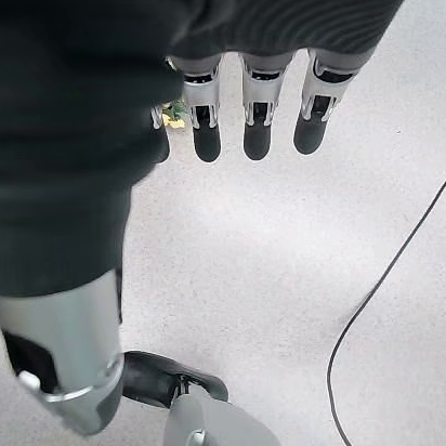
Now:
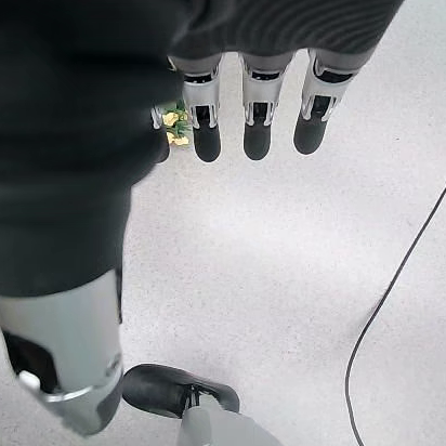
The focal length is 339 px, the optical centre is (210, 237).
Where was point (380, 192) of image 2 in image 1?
[378, 185]
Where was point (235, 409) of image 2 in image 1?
[225, 400]
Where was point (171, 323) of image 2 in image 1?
[161, 312]
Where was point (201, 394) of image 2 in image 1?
[191, 384]
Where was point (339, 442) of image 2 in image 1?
[326, 435]
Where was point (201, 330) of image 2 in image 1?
[192, 320]
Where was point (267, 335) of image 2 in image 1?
[259, 327]
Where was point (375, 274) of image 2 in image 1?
[369, 269]
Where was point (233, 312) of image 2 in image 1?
[224, 303]
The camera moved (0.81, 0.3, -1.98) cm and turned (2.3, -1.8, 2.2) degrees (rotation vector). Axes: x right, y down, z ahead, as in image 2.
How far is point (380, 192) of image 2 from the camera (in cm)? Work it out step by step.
In image 1: (378, 185)
Lens distortion: small
Without the rotation = (378, 185) rotated by (-2.3, 1.8, -2.2) degrees = (389, 191)
Shift in x = 389 - 380 = 9 px, too small to triangulate
Depth by eye: about 68.6 cm
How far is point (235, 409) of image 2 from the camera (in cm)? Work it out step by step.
In image 1: (225, 400)
Lens distortion: small
Without the rotation = (225, 400) rotated by (-2.3, 1.8, -2.2) degrees = (243, 417)
Shift in x = 243 - 235 = 8 px, too small to triangulate
Depth by eye: about 52.4 cm
